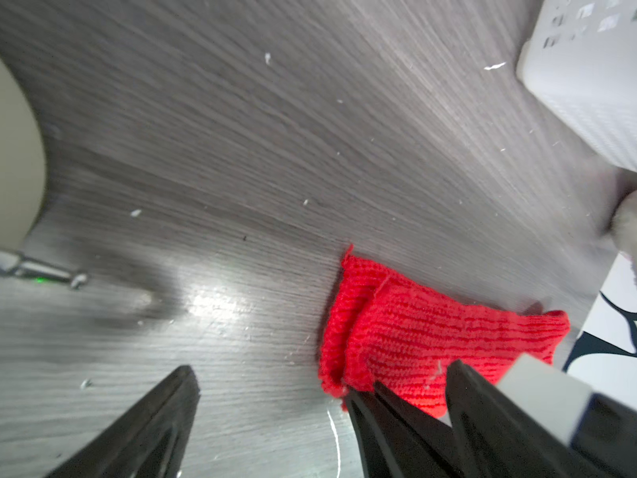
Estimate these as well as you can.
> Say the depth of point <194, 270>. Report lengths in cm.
around 11.1 centimeters
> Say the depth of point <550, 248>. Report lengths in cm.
around 33.1 centimeters
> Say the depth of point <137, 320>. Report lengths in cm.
around 10.5 centimeters
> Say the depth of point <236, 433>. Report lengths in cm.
around 15.0 centimeters
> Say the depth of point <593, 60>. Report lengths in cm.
around 14.6 centimeters
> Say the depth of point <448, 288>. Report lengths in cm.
around 22.6 centimeters
